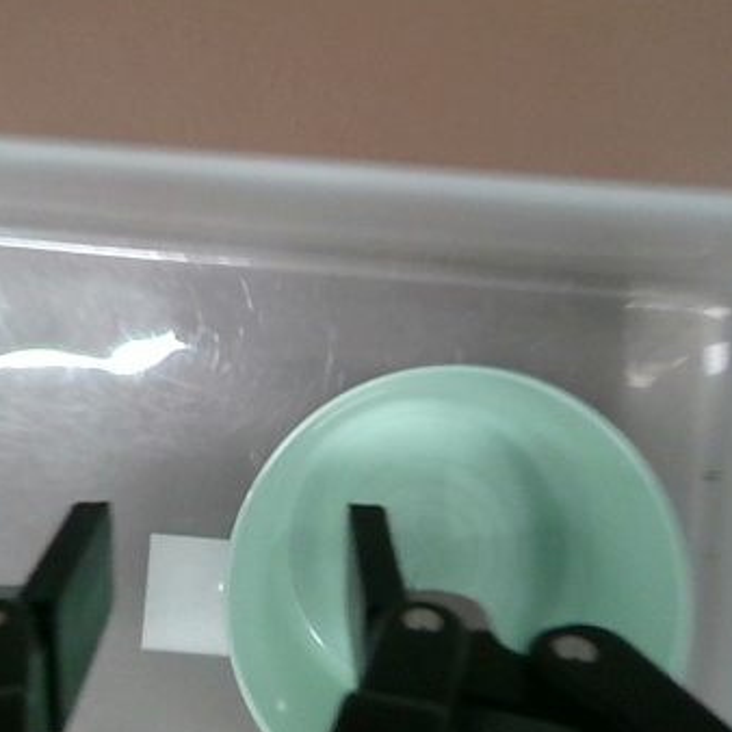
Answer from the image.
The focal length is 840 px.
[INFO] gripper advance to level with the mint-green bowl @ [527, 510]: 9.5 cm.
[INFO] the mint-green bowl @ [527, 510] lateral side: Right.
